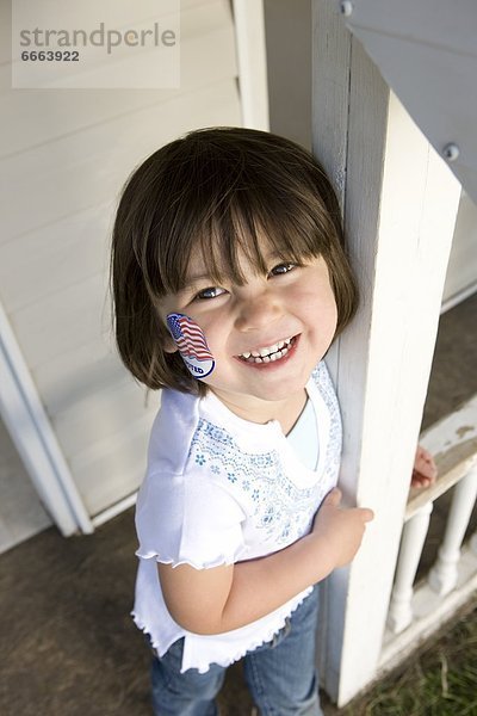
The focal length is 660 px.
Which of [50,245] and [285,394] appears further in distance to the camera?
[50,245]

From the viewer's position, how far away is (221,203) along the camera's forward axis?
24.0 inches

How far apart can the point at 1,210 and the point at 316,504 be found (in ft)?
2.35

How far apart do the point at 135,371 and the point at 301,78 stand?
1056 mm

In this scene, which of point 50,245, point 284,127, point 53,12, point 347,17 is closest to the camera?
point 347,17

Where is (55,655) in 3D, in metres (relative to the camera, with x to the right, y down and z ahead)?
(-0.41, 0.67, 1.49)

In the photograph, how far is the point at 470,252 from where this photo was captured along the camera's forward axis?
223cm

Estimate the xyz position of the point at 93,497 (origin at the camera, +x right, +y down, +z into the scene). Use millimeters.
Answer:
(-370, 355, 1686)

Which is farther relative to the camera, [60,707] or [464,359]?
[464,359]

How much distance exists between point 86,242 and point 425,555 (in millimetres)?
1079

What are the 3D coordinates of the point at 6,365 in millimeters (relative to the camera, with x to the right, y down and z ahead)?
(-457, 15, 1301)

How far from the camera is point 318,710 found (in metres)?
1.24

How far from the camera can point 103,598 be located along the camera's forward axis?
1587 mm

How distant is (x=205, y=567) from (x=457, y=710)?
89 cm

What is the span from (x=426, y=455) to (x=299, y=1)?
1.09m

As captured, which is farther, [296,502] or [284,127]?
[284,127]

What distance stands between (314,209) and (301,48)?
1.09m

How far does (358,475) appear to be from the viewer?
0.88 metres

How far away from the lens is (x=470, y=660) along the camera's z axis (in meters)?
1.41

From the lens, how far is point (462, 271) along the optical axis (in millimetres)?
2266

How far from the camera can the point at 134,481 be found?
1.74m

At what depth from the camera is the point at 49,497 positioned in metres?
1.60

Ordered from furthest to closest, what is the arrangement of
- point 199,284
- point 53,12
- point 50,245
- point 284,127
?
1. point 284,127
2. point 50,245
3. point 53,12
4. point 199,284
